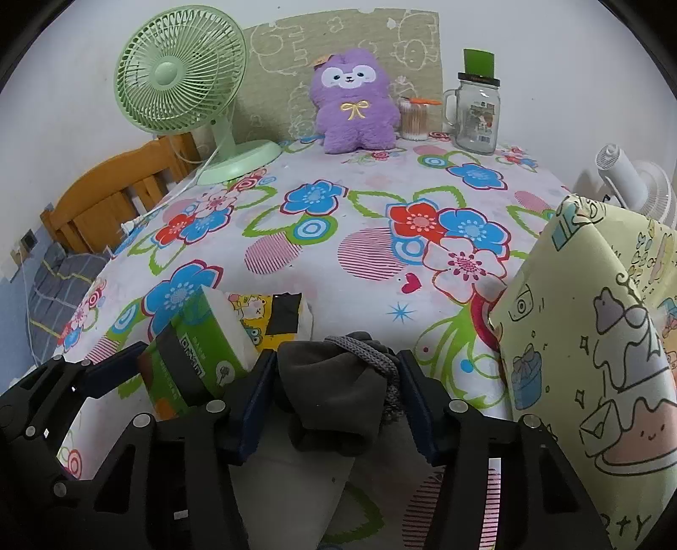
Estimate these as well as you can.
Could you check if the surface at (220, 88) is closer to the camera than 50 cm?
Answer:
Yes.
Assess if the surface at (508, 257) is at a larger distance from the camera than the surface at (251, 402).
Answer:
Yes.
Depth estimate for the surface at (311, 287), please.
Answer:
19.0 cm.
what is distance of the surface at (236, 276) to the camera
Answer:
21.0 cm.
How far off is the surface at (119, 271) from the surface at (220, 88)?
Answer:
28.2 cm.
